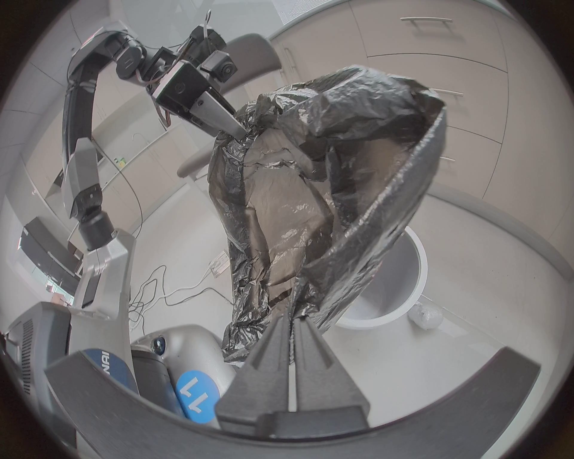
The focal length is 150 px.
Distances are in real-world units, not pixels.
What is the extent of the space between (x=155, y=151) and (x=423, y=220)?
2.710m

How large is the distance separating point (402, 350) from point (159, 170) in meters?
2.721

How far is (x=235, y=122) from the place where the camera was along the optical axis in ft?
0.406

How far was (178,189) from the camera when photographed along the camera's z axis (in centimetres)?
197.3

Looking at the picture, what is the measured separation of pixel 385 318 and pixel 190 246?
3.389ft

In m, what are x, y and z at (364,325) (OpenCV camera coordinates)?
(0.106, 0.132, 0.177)

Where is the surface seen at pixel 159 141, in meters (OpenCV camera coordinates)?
(-1.693, -1.156, 1.515)

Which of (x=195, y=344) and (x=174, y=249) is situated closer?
(x=195, y=344)

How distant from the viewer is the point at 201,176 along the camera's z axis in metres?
0.394

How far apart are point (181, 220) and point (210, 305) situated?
3.118ft

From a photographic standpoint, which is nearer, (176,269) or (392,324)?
(392,324)

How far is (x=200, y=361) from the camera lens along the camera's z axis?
0.664ft

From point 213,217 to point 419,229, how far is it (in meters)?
1.148

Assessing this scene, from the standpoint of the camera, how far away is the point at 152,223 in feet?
4.939

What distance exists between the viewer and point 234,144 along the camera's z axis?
140 millimetres

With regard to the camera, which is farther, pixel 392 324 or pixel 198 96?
pixel 392 324

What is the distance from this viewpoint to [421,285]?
0.177 m

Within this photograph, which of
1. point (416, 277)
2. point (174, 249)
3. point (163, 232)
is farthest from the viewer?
point (163, 232)

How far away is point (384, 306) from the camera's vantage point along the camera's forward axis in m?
0.339

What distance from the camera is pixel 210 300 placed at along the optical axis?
57.8 centimetres

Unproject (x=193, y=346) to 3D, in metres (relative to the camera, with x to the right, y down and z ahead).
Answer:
(-0.182, 0.227, 0.225)

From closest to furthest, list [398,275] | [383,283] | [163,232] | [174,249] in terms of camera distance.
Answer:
[398,275] < [383,283] < [174,249] < [163,232]

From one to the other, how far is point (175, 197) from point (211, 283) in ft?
5.675
